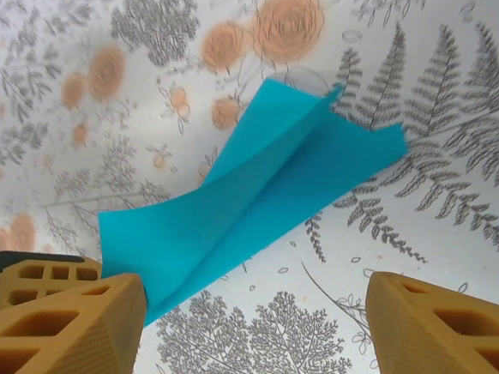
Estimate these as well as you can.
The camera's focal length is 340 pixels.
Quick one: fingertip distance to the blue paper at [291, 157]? 82 mm.
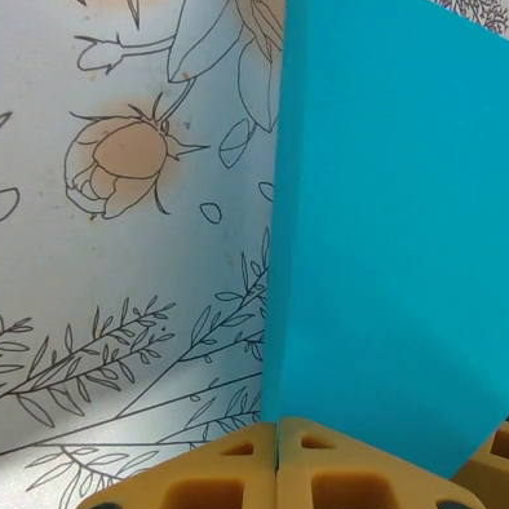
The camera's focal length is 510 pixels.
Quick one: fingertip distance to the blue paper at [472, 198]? 59 mm.
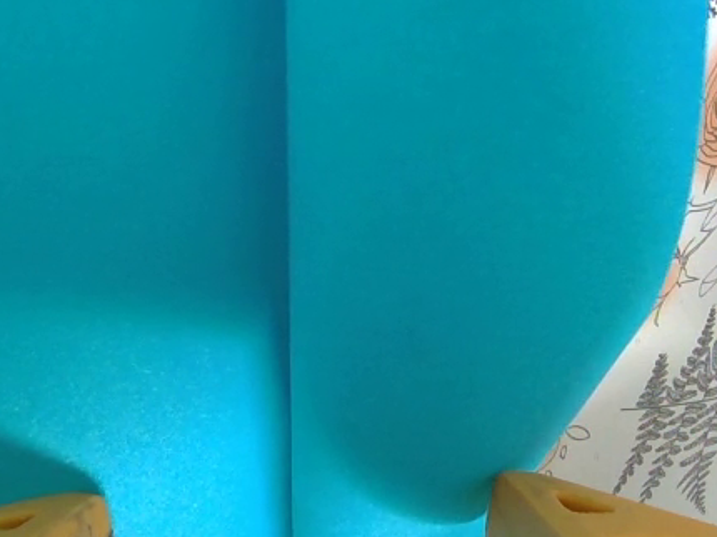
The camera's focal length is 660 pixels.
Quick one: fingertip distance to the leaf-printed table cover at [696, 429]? 151 mm.
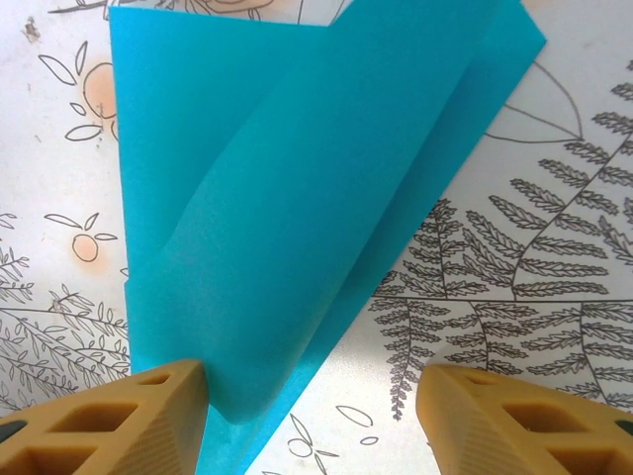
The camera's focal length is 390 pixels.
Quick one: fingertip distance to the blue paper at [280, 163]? 52 mm.
